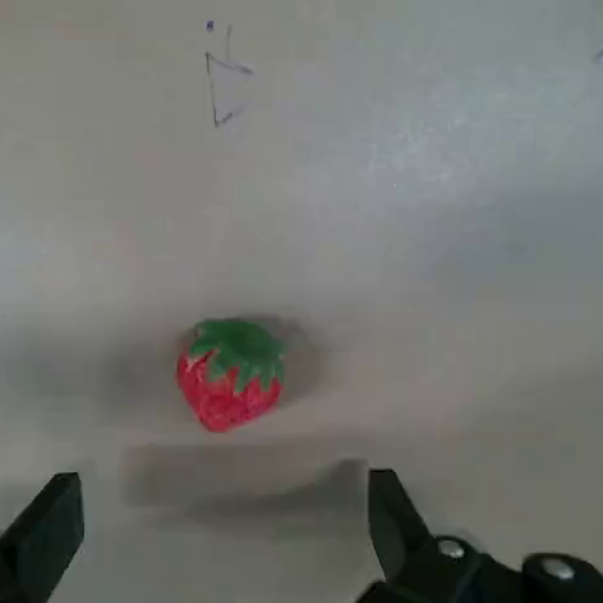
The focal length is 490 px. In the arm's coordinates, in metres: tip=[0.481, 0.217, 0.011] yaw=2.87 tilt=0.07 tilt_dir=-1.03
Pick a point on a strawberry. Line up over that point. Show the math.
Strawberry: pixel (231, 367)
Going straight down, the gripper lands at: (231, 467)
Offset right in the image ≈ 0.003 m
Offset up in the image ≈ 0.038 m
Image right, in the arm's axes = (cos(yaw), sin(yaw)) = (cos(2.87), sin(2.87)) = (-0.963, 0.268)
Image up, in the arm's axes = (-sin(yaw), cos(yaw)) = (-0.268, -0.963)
Move = offset right * image right + offset up * image up = 0.003 * (-0.963, 0.268) + 0.038 * (-0.268, -0.963) = (-0.013, -0.036) m
New position = tip + move = (0.481, 0.217) + (-0.013, -0.036) = (0.468, 0.181) m
Length of the move = sqrt((-0.013)^2 + (-0.036)^2) = 0.038 m
Already lined up (within 0.02 m)? 0.038 >= 0.02, so no
